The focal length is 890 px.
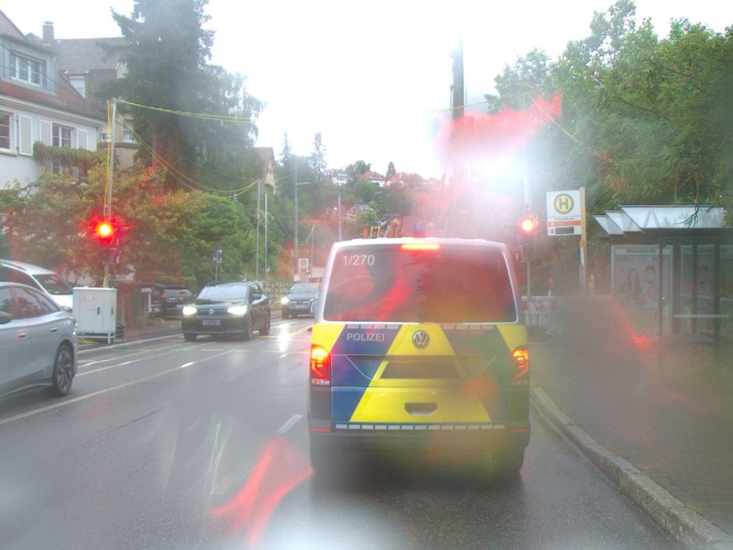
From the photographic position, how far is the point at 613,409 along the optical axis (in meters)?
10.7

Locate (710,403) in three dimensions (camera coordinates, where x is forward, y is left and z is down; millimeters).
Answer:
(11201, -4378, 1555)

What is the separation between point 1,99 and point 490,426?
3380 centimetres

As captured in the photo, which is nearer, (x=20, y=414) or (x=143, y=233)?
(x=20, y=414)

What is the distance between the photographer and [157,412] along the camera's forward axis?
11318 millimetres

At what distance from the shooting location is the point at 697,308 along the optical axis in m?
17.2

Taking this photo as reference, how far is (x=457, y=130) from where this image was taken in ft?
191

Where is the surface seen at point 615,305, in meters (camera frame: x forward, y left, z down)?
(18.75, -5.26, 0.61)

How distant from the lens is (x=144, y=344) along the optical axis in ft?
78.4

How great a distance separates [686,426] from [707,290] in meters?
10.2

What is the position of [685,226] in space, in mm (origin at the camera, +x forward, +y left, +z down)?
(14443, -5204, -751)

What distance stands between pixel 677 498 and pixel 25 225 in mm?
28068

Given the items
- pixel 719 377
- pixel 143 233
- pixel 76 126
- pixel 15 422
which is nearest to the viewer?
pixel 15 422

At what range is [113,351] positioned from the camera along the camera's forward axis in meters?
21.3

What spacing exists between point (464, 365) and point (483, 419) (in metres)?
0.42

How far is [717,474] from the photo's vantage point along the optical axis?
22.2ft

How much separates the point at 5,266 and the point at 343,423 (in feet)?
75.4

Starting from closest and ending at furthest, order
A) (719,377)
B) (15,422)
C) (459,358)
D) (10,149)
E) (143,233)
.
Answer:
1. (459,358)
2. (15,422)
3. (719,377)
4. (143,233)
5. (10,149)

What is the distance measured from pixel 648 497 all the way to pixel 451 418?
5.13 ft

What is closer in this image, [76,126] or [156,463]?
[156,463]

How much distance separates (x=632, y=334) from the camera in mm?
18872

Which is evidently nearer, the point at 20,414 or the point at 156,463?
the point at 156,463

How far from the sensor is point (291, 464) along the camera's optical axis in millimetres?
7931
